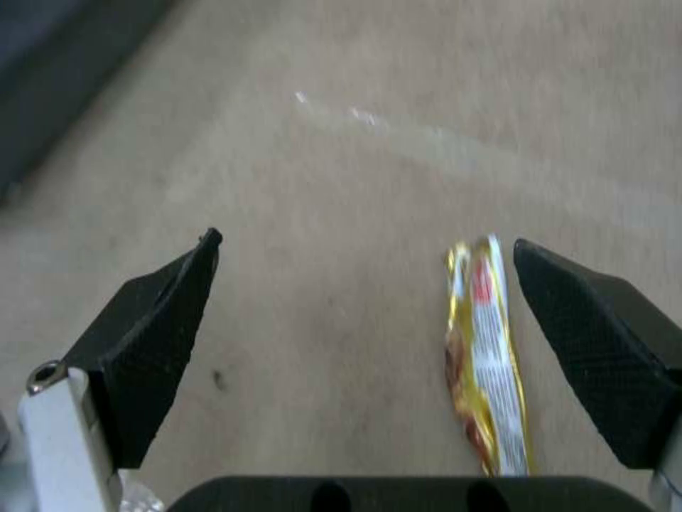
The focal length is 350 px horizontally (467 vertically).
Would you say the point at (52, 186) sits under 100 cm away from the camera? yep
Distance of the point at (219, 60) from the lens, in cm? Leave out the unit. 59.2
What's the range from the camera to the floor at pixel (320, 143), in cm? Leave out the unit. 45.8
Give an estimate of the distance between the point at (34, 254) and the floor at pixel (320, 143). Answer in cm. Leave out the unit. 42.4
What's the z-distance of the point at (289, 321) from the camera, in cm? Leave out the unit. 36.0
is the point at (34, 254) closer than 70 cm to the camera yep
Tell me which of the point at (586, 94) and the point at (47, 57) is more distant from the lens. point at (47, 57)
how far is it the point at (219, 60) to the point at (586, 94)
Answer in cm. Leave out the unit. 54.2
